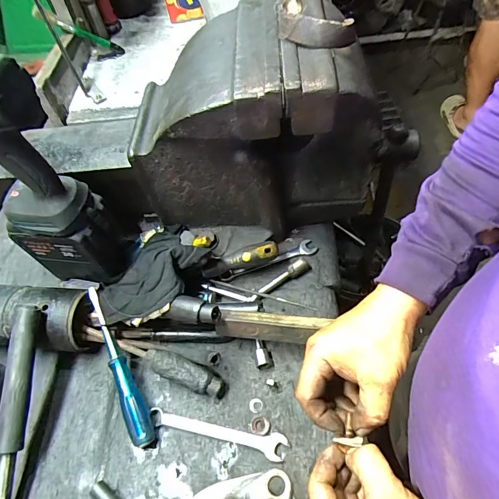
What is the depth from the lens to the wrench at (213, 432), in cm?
44.1
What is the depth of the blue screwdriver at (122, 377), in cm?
46.6
